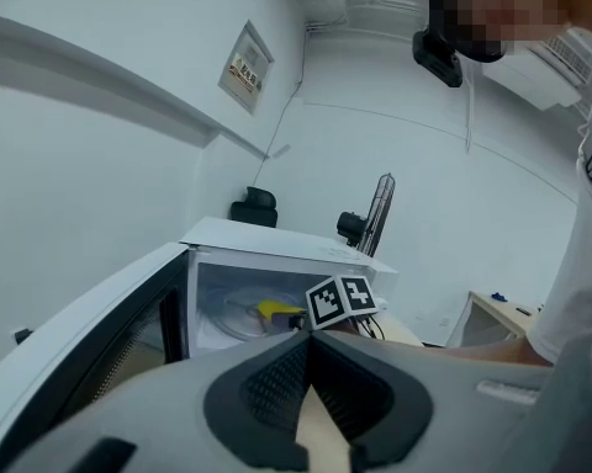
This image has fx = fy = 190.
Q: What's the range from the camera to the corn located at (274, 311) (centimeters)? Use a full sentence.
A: The corn located at (274, 311) appears at a camera distance of 37.6cm.
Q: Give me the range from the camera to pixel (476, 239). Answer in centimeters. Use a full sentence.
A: From where the picture was taken, pixel (476, 239) is about 130.7cm away.
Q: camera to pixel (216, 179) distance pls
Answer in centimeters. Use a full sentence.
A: The estimated depth of pixel (216, 179) from the camera is 126.2cm.
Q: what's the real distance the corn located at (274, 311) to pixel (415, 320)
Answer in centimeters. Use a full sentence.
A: The actual distance between the corn located at (274, 311) and pixel (415, 320) is close to 180.2cm.
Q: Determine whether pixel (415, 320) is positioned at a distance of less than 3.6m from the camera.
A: Yes.
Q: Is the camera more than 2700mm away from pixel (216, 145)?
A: No.
